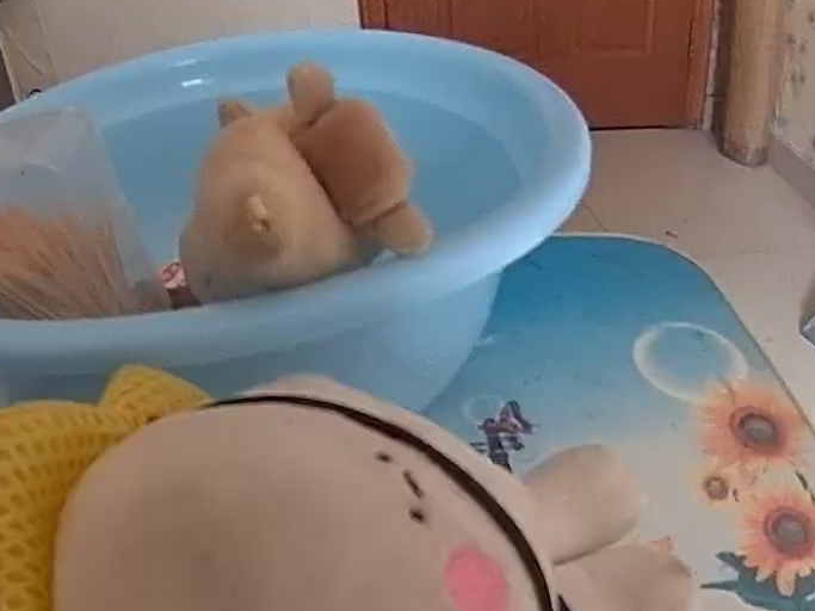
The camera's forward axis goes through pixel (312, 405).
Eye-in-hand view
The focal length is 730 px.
Operator: Please state where the tan plush toy animal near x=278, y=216 is relative to the camera as three numbers (x, y, z) in centimetres, using axes x right, y down, z forward.
Robot: -0.5, -3.6, 13.4
